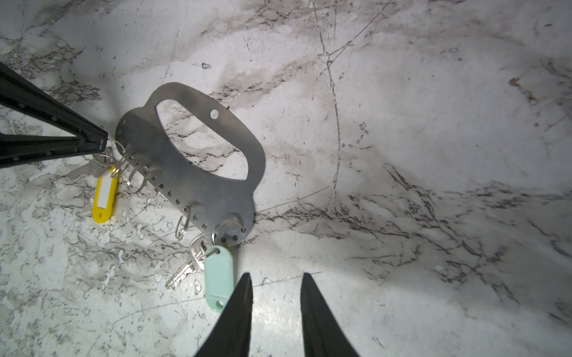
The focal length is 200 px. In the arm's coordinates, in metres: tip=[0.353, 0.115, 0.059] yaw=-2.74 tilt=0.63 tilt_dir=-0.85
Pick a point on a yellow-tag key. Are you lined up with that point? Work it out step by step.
Yellow-tag key: at (105, 198)
Spot straight below the gripper: (290, 256)
Gap right in the image ≈ -0.160 m
Gap up in the image ≈ 0.038 m
Image right, in the arm's axes = (cos(yaw), sin(yaw)) = (cos(-2.74), sin(-2.74)) = (-0.920, -0.391)
Image up, in the arm's axes = (-sin(yaw), cos(yaw)) = (0.391, -0.920)
Move = gap right · image right + gap up · image up = -0.160 · (-0.920, -0.391) + 0.038 · (0.391, -0.920) = (0.162, 0.028) m
Goal = tip + move = (0.353, 0.115) + (0.162, 0.028) = (0.515, 0.143) m
Distance to move = √(0.162² + 0.028²) = 0.164 m
Lined up (within 0.02 m)? 0.164 ≥ 0.02, so no
